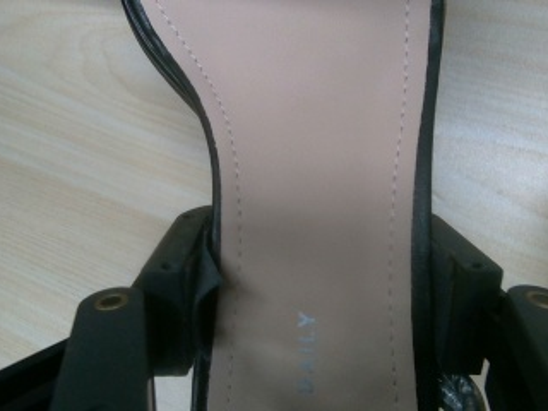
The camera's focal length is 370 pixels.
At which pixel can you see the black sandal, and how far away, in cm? (310,172), 8cm
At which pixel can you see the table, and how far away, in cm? (19,163), 19cm
